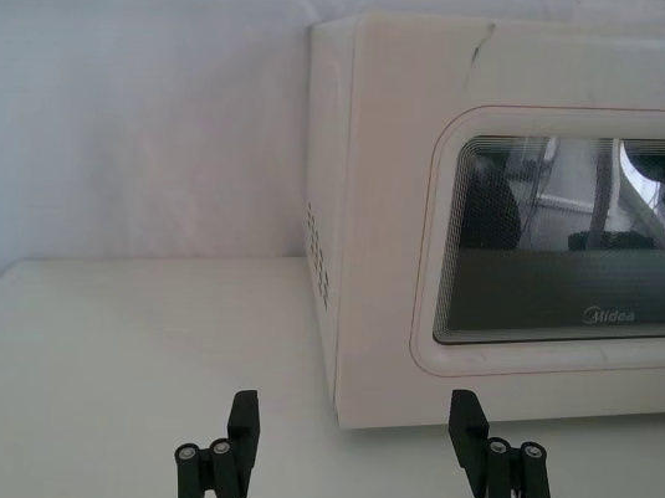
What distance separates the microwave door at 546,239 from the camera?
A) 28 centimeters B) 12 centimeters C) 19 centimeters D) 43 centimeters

A

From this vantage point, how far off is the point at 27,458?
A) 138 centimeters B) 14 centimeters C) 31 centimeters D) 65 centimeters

C

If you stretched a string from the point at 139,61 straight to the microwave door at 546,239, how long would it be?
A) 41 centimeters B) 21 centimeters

A

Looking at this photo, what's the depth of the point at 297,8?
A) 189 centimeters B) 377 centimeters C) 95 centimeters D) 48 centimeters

D

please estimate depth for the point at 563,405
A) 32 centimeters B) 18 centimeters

A

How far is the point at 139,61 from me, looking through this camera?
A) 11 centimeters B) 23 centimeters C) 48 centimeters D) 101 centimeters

C

